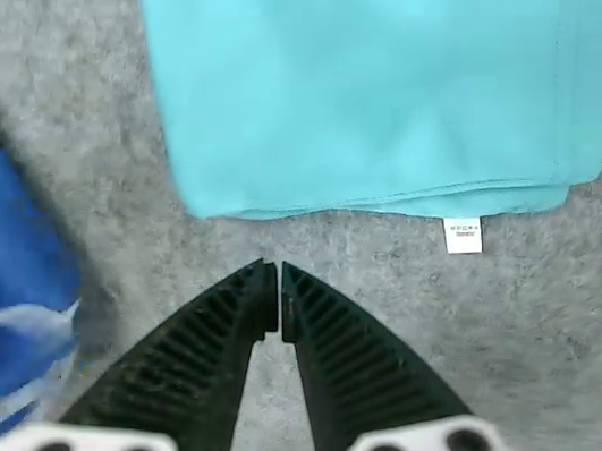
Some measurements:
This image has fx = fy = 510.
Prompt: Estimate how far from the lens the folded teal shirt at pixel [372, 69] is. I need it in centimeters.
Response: 19.0 cm

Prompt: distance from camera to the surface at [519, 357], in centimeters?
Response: 24.6 cm

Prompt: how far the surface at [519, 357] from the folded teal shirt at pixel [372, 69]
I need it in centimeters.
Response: 15.4 cm

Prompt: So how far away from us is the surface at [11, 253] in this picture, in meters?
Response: 0.202 m

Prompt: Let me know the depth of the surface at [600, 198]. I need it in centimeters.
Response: 22.1 cm

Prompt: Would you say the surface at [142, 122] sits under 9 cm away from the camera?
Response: No

